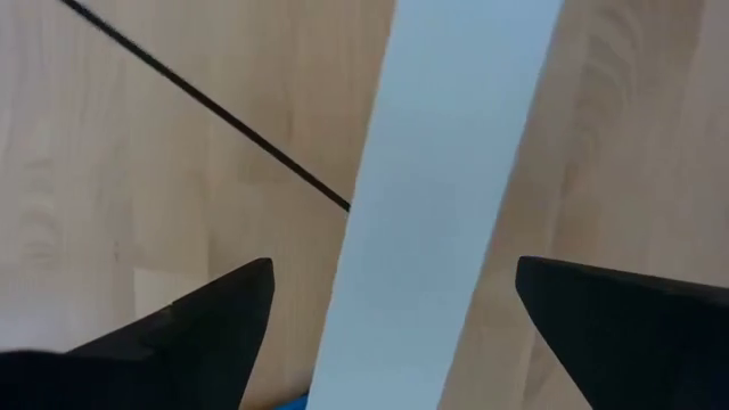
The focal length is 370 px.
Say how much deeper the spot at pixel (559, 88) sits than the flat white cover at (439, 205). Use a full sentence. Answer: The additional distance from the camera to the spot at pixel (559, 88), beyond the flat white cover at (439, 205), is 47 mm.
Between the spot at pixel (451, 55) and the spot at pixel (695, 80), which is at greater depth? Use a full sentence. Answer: Depth comparison of the spot at pixel (451, 55) and the spot at pixel (695, 80): the farther is the spot at pixel (695, 80).
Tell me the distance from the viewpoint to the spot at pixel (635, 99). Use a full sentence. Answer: Seen from the camera, the spot at pixel (635, 99) lies at a depth of 156 mm.
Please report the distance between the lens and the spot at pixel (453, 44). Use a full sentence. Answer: From the look of it, the spot at pixel (453, 44) is 105 mm from the camera.
